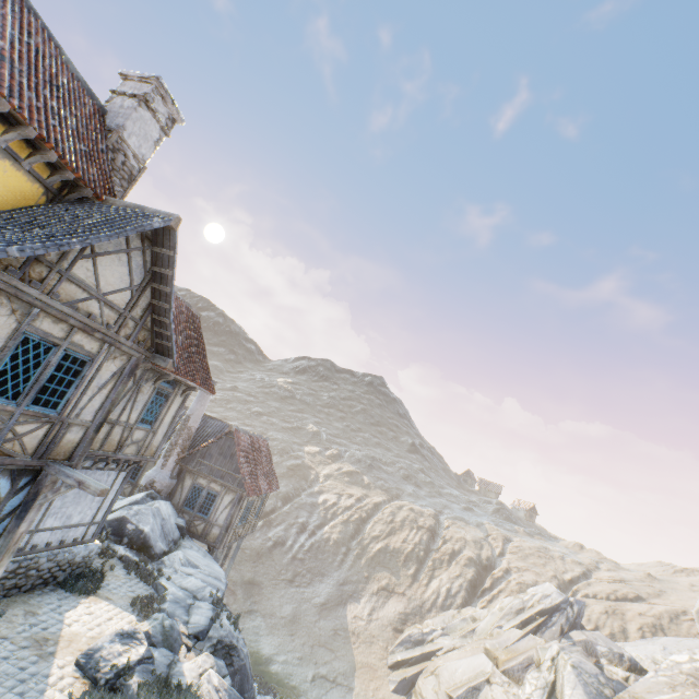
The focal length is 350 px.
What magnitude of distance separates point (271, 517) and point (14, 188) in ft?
149

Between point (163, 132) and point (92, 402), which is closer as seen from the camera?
point (92, 402)

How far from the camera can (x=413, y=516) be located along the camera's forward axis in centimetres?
5453

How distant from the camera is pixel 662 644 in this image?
2927cm

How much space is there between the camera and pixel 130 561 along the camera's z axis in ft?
43.2

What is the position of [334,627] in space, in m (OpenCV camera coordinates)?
(-1.39, 26.20, 32.94)

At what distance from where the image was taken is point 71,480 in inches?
288

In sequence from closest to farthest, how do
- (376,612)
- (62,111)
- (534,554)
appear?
1. (62,111)
2. (376,612)
3. (534,554)

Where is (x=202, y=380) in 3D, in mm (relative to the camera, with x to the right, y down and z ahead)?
(-5700, 1208, 13562)

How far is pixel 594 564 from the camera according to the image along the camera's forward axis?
2119 inches

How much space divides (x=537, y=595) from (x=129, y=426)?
1477 inches

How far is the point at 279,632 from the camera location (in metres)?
30.6

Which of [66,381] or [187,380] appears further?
[187,380]

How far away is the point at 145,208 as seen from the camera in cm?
826

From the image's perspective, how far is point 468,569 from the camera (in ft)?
144

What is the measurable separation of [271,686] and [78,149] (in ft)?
109

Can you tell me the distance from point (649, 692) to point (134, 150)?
37201 millimetres

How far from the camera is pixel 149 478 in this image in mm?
18984

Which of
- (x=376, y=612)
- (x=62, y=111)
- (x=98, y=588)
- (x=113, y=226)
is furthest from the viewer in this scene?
(x=376, y=612)

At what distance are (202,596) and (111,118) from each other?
629 inches

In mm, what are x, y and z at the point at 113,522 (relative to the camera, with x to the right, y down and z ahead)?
(-10138, 7422, 14984)

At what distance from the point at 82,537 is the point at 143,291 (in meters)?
8.84

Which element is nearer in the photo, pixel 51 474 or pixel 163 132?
pixel 51 474
